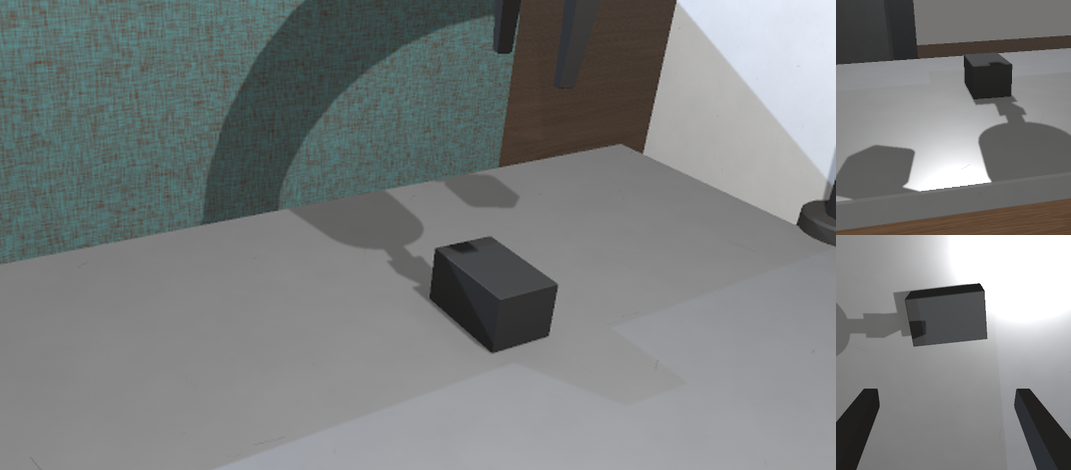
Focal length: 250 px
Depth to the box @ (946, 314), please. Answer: 30.0 centimeters
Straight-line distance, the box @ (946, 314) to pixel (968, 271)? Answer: 7.2 centimeters
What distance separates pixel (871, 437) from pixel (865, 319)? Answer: 21.4 centimeters
